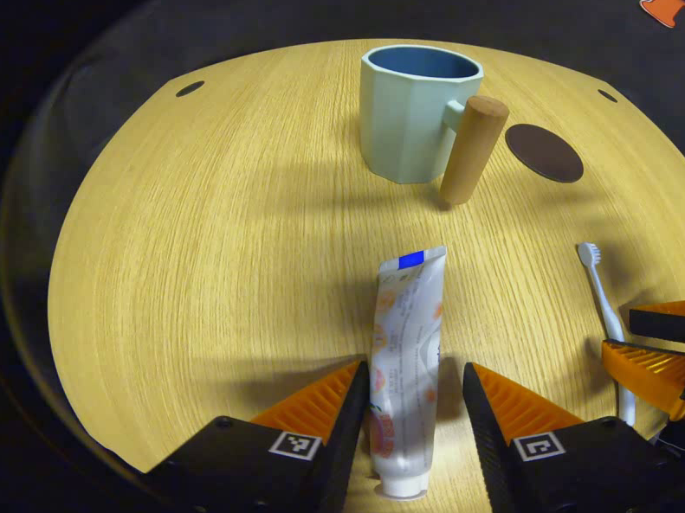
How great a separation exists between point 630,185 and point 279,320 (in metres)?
0.42

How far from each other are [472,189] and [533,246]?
0.08 m

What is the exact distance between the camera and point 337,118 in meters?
0.26

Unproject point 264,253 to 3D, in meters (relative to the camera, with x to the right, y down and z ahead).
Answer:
(-0.058, -0.002, 0.200)

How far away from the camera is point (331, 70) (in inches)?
12.47

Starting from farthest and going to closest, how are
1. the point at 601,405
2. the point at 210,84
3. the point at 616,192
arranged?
the point at 210,84
the point at 616,192
the point at 601,405

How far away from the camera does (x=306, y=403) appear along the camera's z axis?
0.11 m

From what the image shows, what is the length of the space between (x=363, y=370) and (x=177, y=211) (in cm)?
22.7

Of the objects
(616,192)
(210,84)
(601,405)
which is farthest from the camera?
(210,84)

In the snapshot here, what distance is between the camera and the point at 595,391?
0.12 m

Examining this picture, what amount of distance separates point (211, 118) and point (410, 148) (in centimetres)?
28.5

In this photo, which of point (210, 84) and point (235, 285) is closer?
point (235, 285)

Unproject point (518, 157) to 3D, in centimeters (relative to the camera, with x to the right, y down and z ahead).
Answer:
(16.8, -11.5, 21.7)

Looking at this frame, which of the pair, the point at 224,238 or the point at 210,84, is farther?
the point at 210,84

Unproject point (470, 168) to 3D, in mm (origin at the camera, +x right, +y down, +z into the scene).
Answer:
(71, -59, 139)

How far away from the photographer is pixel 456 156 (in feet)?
0.45

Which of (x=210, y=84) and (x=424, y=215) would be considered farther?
(x=210, y=84)

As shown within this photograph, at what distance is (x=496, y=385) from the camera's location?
10.2 cm

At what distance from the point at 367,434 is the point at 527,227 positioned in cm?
20.8

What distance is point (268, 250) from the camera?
200 millimetres

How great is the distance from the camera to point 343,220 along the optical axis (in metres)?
0.20

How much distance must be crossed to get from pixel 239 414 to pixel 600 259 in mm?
319

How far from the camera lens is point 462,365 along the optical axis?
14.9 cm
